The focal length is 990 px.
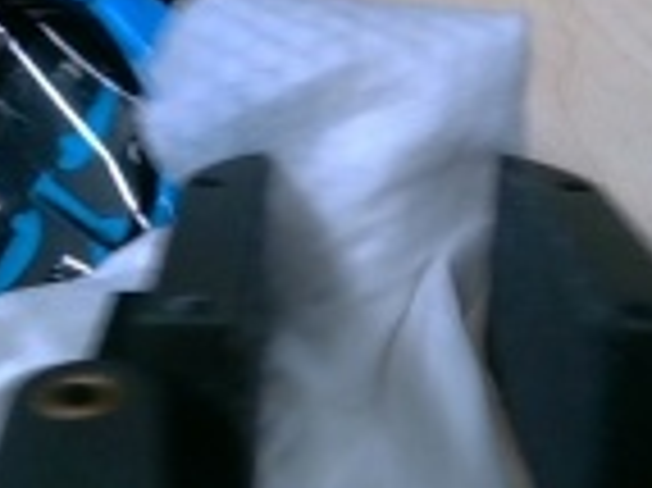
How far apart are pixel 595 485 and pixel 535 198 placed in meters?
0.027

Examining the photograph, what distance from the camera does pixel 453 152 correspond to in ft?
0.326

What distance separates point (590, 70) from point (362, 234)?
8.3 centimetres

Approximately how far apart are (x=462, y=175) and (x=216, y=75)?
0.027 m

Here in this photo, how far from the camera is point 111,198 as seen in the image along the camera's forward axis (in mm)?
133

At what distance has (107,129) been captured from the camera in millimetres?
139

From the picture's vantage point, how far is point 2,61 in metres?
0.150

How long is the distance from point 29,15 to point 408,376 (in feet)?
0.299

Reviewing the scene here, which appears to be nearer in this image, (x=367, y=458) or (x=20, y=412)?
(x=20, y=412)

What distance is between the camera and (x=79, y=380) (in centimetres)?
6.8

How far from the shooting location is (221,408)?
72 millimetres

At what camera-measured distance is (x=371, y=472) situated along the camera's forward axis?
9.1 cm

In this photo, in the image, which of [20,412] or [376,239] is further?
[376,239]

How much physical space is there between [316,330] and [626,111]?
0.085 meters

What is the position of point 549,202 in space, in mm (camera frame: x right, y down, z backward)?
(20, -4, -90)

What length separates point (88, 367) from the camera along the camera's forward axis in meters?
0.070

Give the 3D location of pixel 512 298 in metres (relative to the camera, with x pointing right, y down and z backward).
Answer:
(0.017, 0.005, -0.094)

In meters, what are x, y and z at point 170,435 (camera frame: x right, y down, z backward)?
(-0.011, 0.014, -0.072)

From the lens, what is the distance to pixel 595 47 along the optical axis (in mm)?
165

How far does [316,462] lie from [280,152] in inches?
1.19
